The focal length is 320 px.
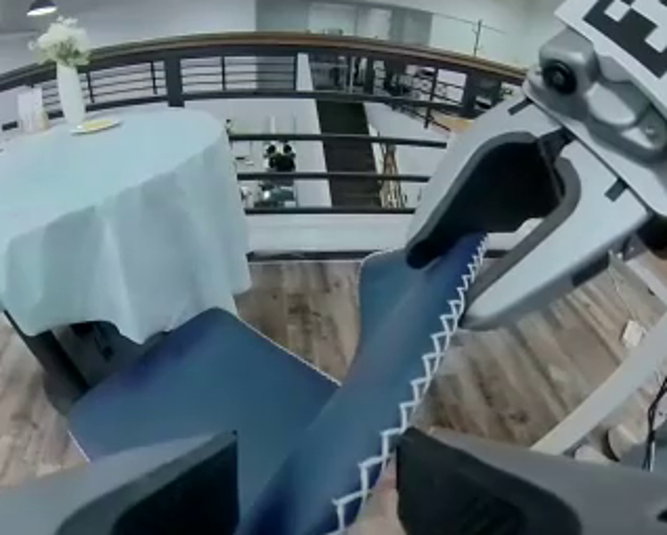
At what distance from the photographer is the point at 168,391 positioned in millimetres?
457

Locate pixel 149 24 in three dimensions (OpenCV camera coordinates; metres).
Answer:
(-2.993, -4.128, 4.081)

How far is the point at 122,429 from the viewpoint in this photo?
0.376 m

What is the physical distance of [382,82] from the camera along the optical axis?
6.009 meters

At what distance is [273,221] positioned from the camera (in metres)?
1.572

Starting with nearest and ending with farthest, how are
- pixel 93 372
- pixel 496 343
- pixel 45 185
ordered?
1. pixel 45 185
2. pixel 93 372
3. pixel 496 343

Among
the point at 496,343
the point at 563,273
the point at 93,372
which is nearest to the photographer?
the point at 563,273

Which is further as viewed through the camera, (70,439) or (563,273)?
(70,439)

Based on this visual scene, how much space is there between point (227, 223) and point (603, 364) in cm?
165.1

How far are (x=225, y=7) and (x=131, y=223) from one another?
20.093ft

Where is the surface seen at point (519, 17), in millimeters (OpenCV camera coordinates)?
(3919, -5254, 5187)

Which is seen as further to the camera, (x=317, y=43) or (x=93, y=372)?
(x=317, y=43)

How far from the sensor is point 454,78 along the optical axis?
168.88 inches

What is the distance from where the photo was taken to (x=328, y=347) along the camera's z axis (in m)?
1.138

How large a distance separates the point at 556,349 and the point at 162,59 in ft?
6.700

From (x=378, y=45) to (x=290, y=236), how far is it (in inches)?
36.52

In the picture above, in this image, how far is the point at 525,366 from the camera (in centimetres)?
114.4

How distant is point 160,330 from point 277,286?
0.862 metres

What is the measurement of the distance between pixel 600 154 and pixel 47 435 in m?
1.318

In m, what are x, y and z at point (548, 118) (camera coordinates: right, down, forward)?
(0.113, -0.079, 0.142)

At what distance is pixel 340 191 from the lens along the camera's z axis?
4140 mm

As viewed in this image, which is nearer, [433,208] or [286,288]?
[433,208]

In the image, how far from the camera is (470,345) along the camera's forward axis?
3.984 feet
